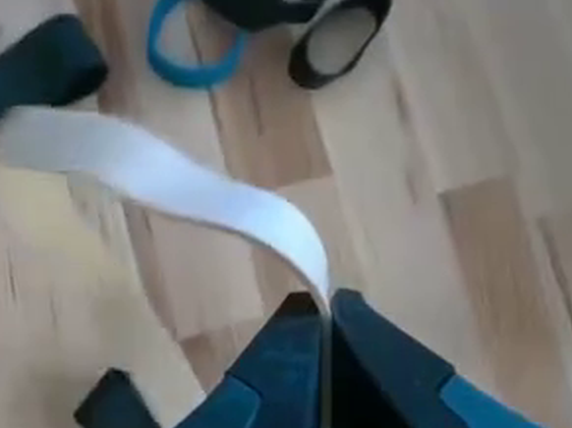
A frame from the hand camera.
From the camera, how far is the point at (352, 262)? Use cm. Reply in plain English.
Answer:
The range from the camera to the point at (352, 262) is 26.6 centimetres.
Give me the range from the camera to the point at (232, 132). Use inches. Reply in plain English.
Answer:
Seen from the camera, the point at (232, 132) lies at a depth of 10.4 inches.
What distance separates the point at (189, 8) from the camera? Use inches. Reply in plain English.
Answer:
The estimated depth of the point at (189, 8) from the camera is 10.6 inches.
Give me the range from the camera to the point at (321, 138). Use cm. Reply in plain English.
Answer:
Along the camera's viewing axis, the point at (321, 138) is 27.3 centimetres out.
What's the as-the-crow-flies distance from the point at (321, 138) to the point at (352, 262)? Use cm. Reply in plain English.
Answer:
The estimated distance from the point at (352, 262) to the point at (321, 138) is 5.4 centimetres.
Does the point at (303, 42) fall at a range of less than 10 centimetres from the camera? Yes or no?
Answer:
No.
